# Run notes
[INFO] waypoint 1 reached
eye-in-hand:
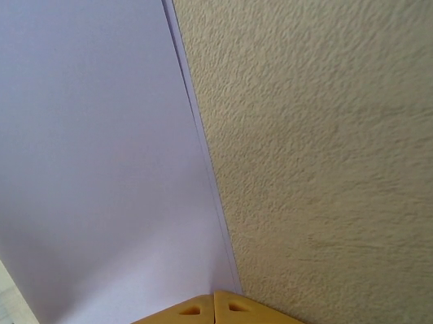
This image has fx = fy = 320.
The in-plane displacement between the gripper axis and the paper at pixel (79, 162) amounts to five centimetres to the left and three centimetres up.
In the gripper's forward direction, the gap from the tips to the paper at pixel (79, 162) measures three centimetres.
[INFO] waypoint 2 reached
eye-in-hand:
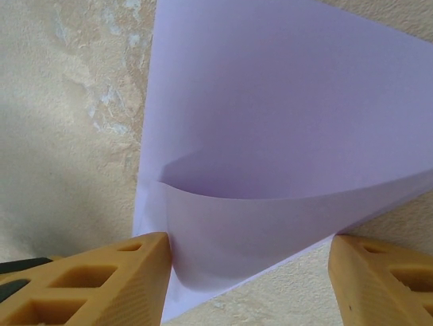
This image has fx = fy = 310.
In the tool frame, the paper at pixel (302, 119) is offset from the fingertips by one centimetre to the right, four centimetres up and zero centimetres forward.
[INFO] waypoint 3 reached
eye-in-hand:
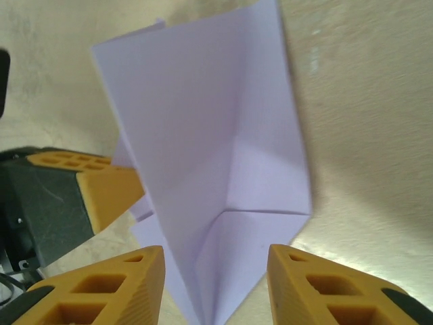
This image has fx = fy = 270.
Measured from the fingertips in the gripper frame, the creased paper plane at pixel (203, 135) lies one centimetre to the left, two centimetres up and five centimetres forward.
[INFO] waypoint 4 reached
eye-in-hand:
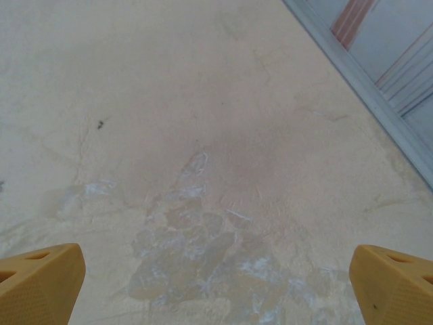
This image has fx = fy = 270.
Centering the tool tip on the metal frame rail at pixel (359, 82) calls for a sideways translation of fourteen centimetres to the right.
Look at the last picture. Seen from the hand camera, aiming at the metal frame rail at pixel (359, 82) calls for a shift up.
